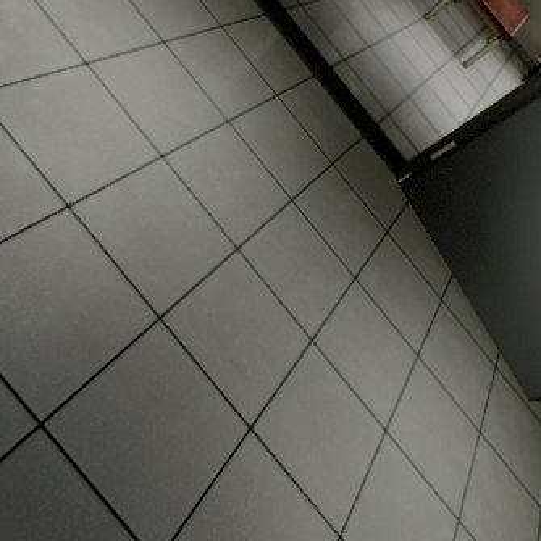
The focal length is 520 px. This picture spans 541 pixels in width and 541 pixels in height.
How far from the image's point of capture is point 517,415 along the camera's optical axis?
9.86ft

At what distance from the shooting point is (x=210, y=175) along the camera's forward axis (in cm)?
226

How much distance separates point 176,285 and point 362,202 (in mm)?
1392

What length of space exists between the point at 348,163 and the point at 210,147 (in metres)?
0.99

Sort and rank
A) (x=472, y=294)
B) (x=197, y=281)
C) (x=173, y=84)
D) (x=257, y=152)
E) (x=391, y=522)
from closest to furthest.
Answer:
(x=197, y=281) < (x=391, y=522) < (x=173, y=84) < (x=257, y=152) < (x=472, y=294)

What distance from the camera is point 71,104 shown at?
1.95 metres

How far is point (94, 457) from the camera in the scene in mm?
1546

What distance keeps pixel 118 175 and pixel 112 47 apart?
677 millimetres

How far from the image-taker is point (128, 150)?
6.67 ft

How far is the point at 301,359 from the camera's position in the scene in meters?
2.17

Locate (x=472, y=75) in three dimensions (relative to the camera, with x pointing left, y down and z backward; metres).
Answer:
(-2.12, -2.06, -5.20)

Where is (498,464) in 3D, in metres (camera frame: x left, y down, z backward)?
(-1.13, 0.94, -2.71)

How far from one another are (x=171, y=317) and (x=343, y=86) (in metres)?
2.16

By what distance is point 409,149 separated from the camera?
357cm

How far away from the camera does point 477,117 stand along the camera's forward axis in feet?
9.61

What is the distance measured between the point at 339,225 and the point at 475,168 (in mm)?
877

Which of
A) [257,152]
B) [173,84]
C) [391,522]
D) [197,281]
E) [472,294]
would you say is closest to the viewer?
[197,281]

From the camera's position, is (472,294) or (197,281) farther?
(472,294)

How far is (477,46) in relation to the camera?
580cm

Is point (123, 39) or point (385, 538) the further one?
point (123, 39)

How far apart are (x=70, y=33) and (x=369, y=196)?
179 cm

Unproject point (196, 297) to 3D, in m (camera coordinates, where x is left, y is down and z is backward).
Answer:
(0.28, 0.09, -1.97)

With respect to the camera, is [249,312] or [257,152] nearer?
[249,312]
